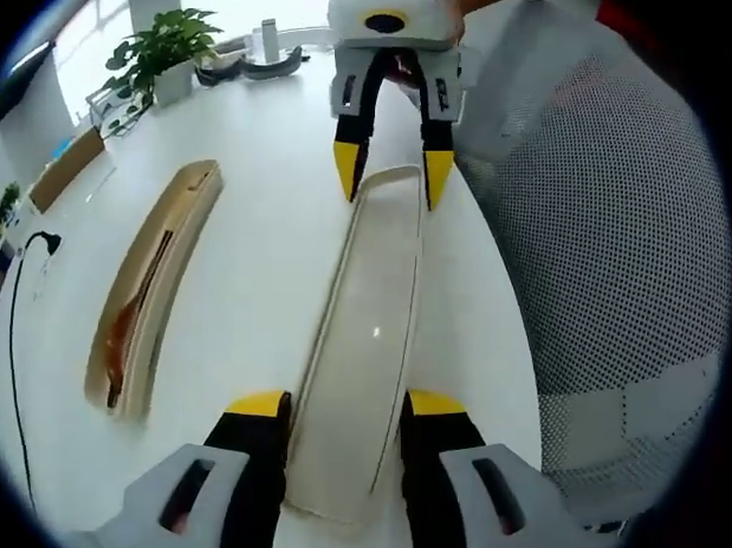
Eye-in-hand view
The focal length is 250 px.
Need the closer of the spot at pixel (155, 204) and the spot at pixel (364, 449) to the camera.
The spot at pixel (364, 449).
Need the closer of the spot at pixel (293, 148) and the spot at pixel (344, 194) to the camera.
The spot at pixel (344, 194).
Need the closer of the spot at pixel (259, 382) and the spot at pixel (350, 235) to the camera.
The spot at pixel (259, 382).
What's the distance from my viewpoint to the spot at pixel (458, 82)?
13 cm.
Taking depth into account, what's the distance between the spot at pixel (344, 194) and the spot at pixel (364, 449)?
18 cm.
